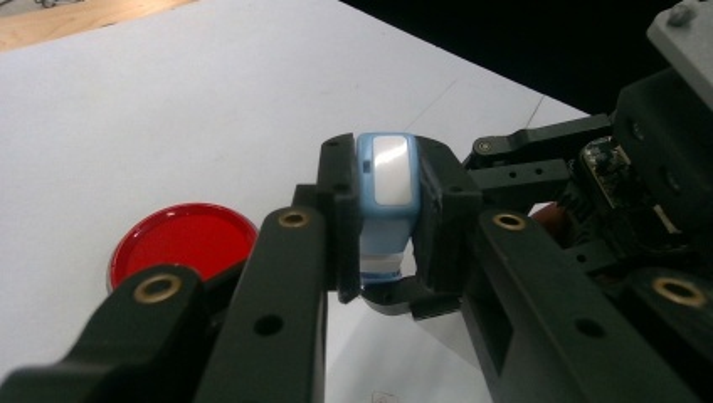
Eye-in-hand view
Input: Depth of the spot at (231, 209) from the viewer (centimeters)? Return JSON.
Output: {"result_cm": 23.8}
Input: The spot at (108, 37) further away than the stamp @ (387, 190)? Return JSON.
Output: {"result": true}
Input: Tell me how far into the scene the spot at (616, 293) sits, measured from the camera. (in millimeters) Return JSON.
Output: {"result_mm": 65}
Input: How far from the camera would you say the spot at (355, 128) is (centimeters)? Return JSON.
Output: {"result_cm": 32.1}
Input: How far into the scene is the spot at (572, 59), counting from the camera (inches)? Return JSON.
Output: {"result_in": 26.9}
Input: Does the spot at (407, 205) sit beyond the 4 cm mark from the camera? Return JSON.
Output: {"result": true}
